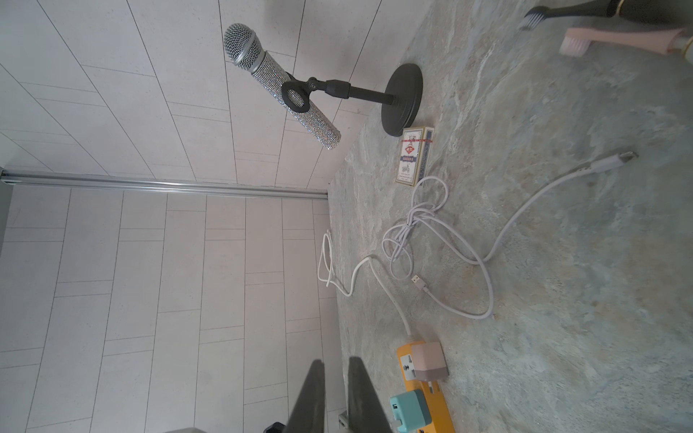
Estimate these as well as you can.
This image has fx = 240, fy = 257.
Please report the distance between the lens and the point at (110, 62). Answer in m. Digits only.
0.442
What's the range from the camera to the point at (366, 275) in m? Digits only.
0.609
For this photo, is the point at (156, 41) or the point at (591, 335) closer to the camera?
point at (591, 335)
Work out how far the point at (591, 335) is from the point at (366, 275). Answer in m. Digits only.
0.428
